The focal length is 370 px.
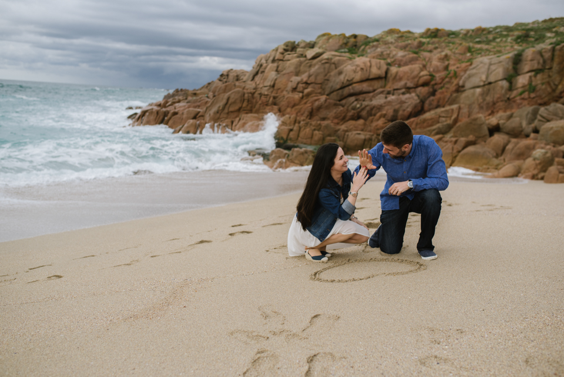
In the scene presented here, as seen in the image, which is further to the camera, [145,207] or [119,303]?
[145,207]

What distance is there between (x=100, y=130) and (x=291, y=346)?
20976mm

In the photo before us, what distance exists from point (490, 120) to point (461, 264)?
45.7 feet

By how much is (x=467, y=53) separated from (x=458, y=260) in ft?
72.6

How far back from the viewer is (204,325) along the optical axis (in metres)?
2.29

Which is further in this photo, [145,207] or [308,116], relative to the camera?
[308,116]

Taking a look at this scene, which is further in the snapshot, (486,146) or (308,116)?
(308,116)

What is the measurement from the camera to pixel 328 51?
80.8ft

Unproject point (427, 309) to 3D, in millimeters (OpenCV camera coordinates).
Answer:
(913, 760, 2295)

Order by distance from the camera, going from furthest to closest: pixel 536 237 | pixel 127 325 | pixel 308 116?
pixel 308 116
pixel 536 237
pixel 127 325

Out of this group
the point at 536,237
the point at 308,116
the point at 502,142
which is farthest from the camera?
the point at 308,116

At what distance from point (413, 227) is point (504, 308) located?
209 cm

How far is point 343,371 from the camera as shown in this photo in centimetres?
178

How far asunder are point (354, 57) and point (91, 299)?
72.3 ft

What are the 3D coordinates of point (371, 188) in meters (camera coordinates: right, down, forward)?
(1.88, 0.00, 7.71)

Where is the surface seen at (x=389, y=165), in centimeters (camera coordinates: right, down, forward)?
(98, -21, 332)

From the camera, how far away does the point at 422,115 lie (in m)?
18.5

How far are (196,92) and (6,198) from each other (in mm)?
27308

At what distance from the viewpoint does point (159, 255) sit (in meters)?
3.82

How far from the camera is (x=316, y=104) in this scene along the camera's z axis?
19859mm

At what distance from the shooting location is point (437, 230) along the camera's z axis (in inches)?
165

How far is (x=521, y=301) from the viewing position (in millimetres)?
2293

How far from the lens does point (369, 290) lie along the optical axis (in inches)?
104
